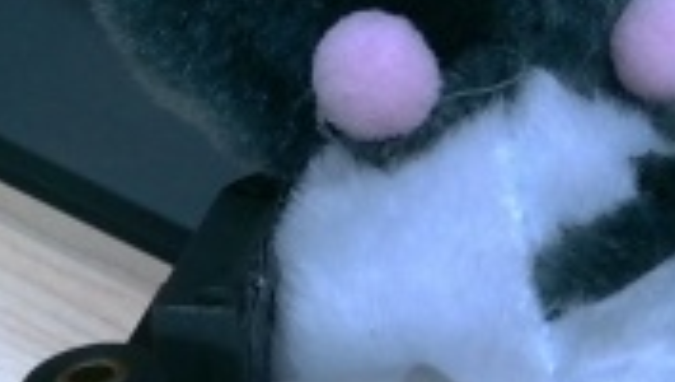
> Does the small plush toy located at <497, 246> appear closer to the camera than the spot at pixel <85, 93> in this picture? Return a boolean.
true
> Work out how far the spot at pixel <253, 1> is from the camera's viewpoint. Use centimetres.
The camera is 7.9 centimetres from the spot at pixel <253, 1>.
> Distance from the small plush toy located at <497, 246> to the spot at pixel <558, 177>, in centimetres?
Roughly 0.9 centimetres.
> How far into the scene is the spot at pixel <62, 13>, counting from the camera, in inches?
10.7 inches from the camera.
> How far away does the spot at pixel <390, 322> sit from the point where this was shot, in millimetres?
It's 77 millimetres away.
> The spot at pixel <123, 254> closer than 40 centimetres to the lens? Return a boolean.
true
